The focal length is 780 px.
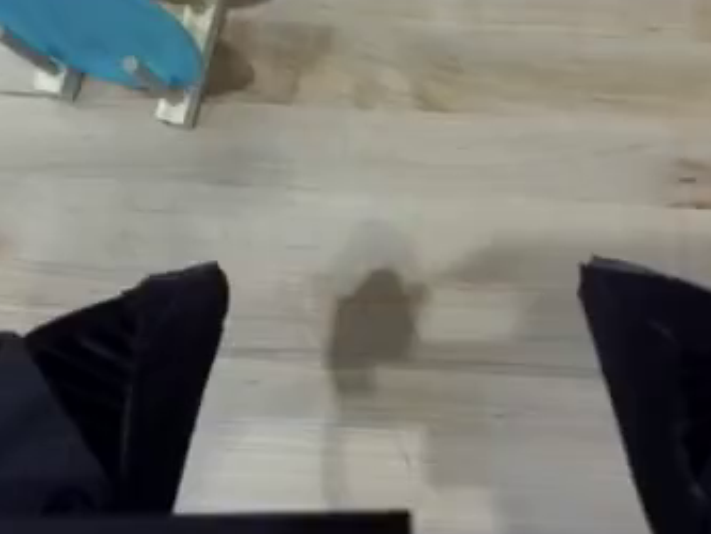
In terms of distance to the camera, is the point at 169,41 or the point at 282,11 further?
the point at 282,11

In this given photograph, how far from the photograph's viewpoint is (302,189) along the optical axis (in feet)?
1.37

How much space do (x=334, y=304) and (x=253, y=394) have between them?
0.205 feet

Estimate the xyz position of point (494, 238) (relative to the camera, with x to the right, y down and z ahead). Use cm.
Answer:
(7.3, -1.5, 40.7)

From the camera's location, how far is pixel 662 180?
1.314 ft

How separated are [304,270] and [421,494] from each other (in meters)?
0.13

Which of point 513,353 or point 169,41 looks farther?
point 513,353

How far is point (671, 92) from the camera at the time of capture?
1.322 feet

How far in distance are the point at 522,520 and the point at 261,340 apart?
6.33 inches

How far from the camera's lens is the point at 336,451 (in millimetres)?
407

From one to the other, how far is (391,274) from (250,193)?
87 mm

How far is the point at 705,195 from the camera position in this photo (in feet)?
1.31

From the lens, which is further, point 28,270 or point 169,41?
point 28,270

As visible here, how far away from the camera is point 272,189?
16.48 inches

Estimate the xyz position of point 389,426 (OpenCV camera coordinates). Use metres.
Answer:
(0.018, 0.081, 0.406)

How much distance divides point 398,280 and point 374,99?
0.10 metres

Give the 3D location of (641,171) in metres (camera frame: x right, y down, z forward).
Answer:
(0.151, -0.050, 0.402)

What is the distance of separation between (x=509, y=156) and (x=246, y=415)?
0.19m

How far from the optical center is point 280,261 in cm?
41.6

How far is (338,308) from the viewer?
41.2 cm

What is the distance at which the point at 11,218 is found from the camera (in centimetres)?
43.0
